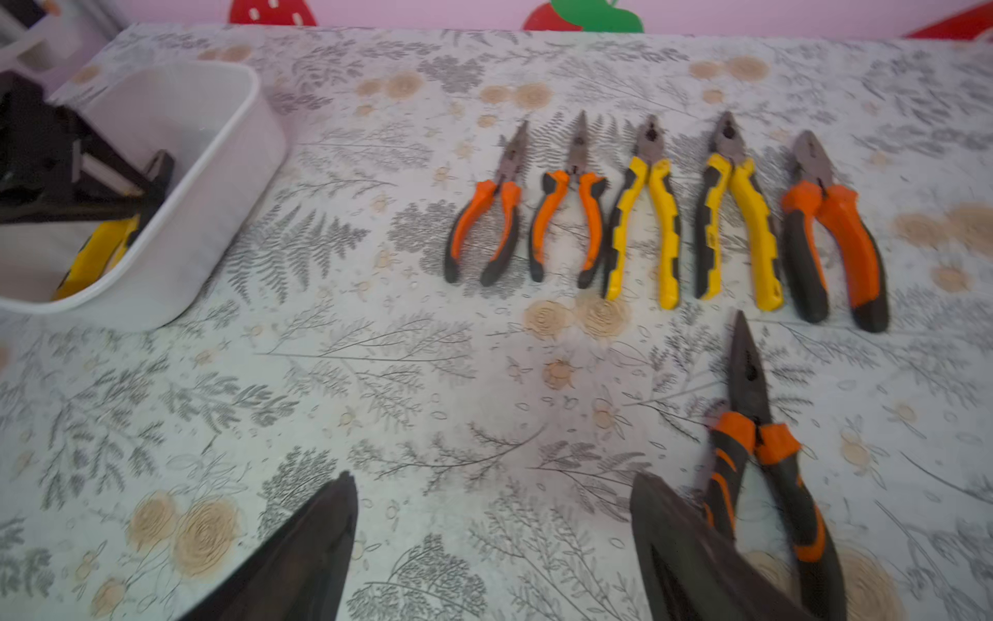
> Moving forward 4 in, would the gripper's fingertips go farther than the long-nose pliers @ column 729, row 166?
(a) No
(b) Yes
a
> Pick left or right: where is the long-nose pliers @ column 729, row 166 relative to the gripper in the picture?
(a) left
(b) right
b
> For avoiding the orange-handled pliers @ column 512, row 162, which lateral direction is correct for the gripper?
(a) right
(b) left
b
